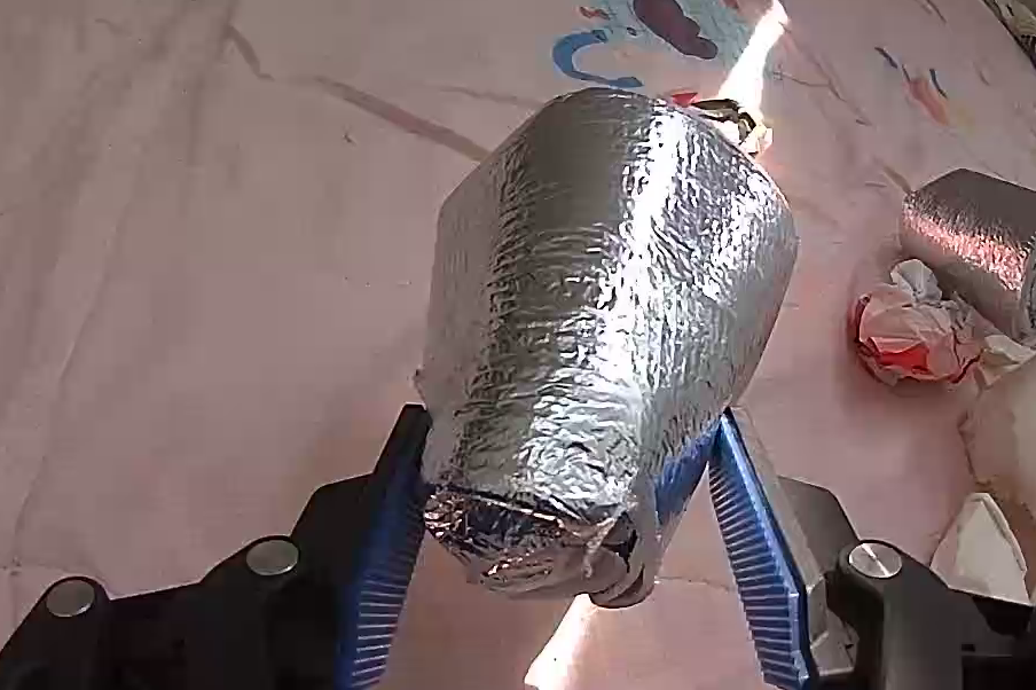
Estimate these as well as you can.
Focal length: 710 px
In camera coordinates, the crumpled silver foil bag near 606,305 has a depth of 4.0 inches.
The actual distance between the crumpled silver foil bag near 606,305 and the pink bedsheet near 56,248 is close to 5.9 inches.
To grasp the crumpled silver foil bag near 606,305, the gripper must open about 2.2 inches.
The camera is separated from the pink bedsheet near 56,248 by 6.0 inches.
